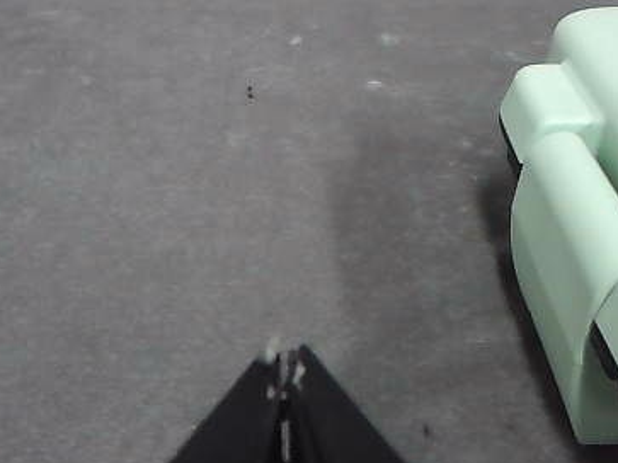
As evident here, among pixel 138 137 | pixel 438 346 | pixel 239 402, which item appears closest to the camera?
pixel 239 402

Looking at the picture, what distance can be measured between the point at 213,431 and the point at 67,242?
0.262 meters

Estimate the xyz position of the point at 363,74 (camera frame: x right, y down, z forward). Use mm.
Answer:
(34, -98, 477)

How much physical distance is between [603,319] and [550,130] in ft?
0.267

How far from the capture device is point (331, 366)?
283 millimetres

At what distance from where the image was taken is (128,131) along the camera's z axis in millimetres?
417

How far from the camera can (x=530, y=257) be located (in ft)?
0.906

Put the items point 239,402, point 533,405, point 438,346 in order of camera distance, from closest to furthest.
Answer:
point 239,402, point 533,405, point 438,346

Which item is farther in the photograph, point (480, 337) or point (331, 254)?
point (331, 254)

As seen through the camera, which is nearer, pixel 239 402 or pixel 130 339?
pixel 239 402

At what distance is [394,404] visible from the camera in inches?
10.60

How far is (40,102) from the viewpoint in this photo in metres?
0.442

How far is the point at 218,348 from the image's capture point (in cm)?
29.0

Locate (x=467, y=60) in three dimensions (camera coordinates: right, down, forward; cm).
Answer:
(10.1, -11.0, 49.4)

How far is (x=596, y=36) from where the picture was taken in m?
0.302

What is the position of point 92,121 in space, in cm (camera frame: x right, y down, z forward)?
(-12.1, -6.1, 42.5)

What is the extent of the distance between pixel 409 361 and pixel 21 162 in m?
0.226

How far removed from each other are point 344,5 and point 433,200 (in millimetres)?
258

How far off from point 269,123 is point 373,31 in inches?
5.87

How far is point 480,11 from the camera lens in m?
0.562

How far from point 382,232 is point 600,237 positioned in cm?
13.3

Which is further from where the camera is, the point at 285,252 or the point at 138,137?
the point at 138,137

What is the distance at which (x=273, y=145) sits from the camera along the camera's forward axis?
0.407 m
